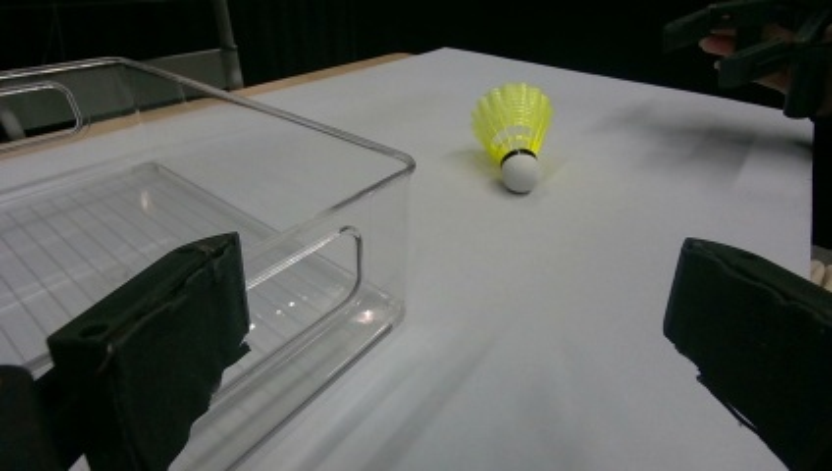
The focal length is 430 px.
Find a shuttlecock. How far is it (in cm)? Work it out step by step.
Location: (513, 112)
Edges: (474, 128), (542, 142)
Apparent size = sqrt((542 - 474)**2 + (142 - 128)**2) = 69 px
Real size ~ 5.4 cm
Depth = focal length * real size / apparent size = 430 * 5.4 / 69 = 33.7 cm
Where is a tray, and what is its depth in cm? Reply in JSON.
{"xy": [152, 161], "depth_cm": 30.3}
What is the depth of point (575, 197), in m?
0.299
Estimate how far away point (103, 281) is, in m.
0.204
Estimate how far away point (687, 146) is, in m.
0.386
